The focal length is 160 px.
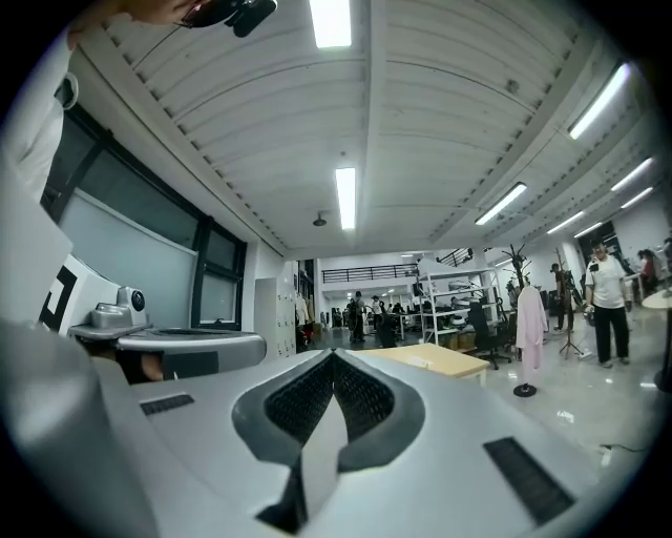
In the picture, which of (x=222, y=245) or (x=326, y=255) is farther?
(x=326, y=255)

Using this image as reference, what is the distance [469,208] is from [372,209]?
1.698 metres

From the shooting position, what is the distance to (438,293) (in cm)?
285.9

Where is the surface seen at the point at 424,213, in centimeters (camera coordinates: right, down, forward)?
(164.6, -108.4, 259.6)

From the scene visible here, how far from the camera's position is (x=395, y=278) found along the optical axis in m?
5.476

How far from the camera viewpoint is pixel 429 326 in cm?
381.0

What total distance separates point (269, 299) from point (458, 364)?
8.080ft

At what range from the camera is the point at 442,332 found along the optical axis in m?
2.640

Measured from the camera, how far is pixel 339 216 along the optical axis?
8.749ft

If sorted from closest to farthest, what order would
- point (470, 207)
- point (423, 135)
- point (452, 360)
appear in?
1. point (452, 360)
2. point (423, 135)
3. point (470, 207)

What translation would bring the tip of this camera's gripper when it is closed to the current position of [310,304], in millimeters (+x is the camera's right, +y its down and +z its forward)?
(-690, 832, 4293)

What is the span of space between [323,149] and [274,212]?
1.368 meters

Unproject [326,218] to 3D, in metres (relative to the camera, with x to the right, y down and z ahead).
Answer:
(-0.157, -0.957, 2.687)

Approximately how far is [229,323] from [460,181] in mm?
4041

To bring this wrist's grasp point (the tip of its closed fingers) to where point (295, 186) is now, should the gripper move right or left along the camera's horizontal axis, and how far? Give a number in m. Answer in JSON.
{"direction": "left", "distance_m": 0.514}

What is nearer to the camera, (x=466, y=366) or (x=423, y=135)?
(x=466, y=366)

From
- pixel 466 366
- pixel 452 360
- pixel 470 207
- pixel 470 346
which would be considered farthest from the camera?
pixel 470 346

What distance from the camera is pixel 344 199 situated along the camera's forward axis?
1.737 metres

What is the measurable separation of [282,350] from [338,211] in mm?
2474

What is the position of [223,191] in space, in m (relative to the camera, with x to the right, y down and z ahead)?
(-1.413, -1.025, 1.639)

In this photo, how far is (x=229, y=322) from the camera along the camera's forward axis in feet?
7.100

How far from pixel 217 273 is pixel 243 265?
0.554 metres

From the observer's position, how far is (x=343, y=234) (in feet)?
10.819

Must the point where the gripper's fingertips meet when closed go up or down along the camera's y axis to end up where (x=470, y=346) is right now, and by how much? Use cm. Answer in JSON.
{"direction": "down", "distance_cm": 140.9}

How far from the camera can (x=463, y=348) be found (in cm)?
250.9

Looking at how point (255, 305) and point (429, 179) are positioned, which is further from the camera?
point (255, 305)

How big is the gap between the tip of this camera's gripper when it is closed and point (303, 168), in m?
2.033
